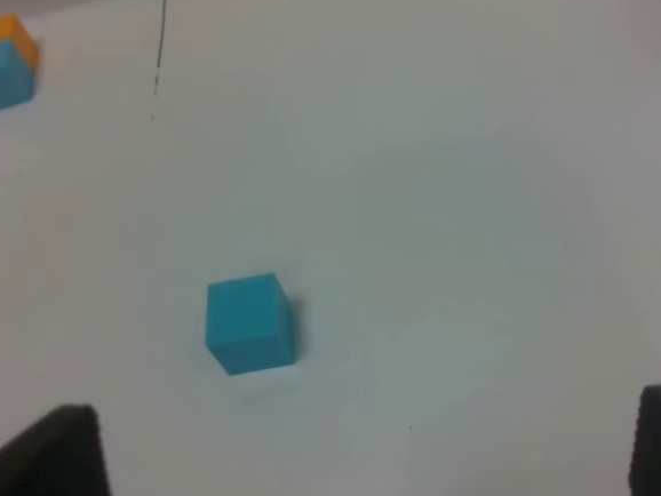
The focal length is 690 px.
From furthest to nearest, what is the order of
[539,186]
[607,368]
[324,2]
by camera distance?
[324,2]
[539,186]
[607,368]

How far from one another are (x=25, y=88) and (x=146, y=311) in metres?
0.293

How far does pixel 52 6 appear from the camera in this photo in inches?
28.41

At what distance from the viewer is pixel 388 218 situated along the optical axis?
1.553 ft

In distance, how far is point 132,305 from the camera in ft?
1.526

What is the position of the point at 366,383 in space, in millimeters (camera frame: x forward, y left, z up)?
(401, -21, -79)

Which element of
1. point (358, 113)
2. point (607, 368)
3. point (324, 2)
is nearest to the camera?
point (607, 368)

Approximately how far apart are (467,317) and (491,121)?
170 millimetres

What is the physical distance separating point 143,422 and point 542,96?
36.2 cm

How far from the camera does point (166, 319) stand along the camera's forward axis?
1.489ft

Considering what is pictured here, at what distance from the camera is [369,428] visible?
0.384 metres

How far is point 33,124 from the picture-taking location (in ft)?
1.989

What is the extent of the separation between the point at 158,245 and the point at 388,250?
0.546 feet

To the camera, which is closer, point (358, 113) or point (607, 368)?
point (607, 368)

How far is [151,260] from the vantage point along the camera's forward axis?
48.7 cm

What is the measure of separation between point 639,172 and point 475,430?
21.3 cm

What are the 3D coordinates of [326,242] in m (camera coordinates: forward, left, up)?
(0.471, 0.003, 0.004)

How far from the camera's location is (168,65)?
629 mm

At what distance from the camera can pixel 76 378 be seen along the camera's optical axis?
17.17 inches

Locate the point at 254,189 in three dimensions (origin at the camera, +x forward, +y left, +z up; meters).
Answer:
(0.514, 0.057, 0.044)

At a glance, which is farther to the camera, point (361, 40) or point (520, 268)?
point (361, 40)

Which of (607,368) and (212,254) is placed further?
(212,254)

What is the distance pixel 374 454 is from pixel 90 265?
0.815 ft
